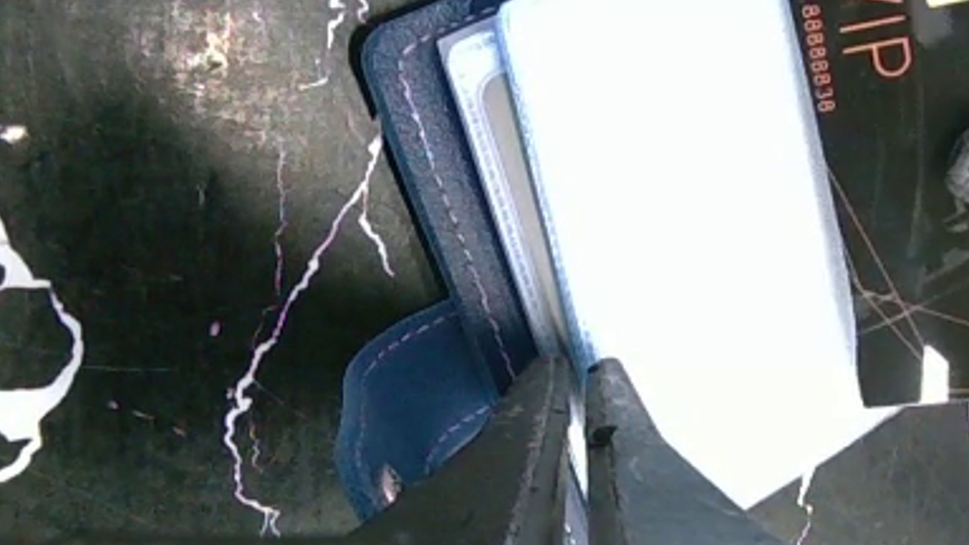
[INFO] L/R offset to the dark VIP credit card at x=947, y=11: 2.3 in right
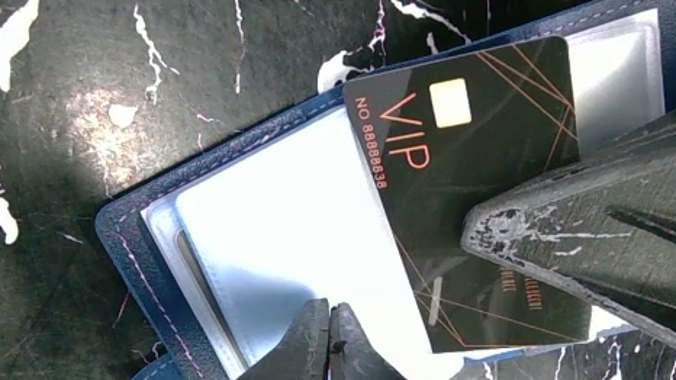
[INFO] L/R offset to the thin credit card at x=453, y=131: 1.3 in right
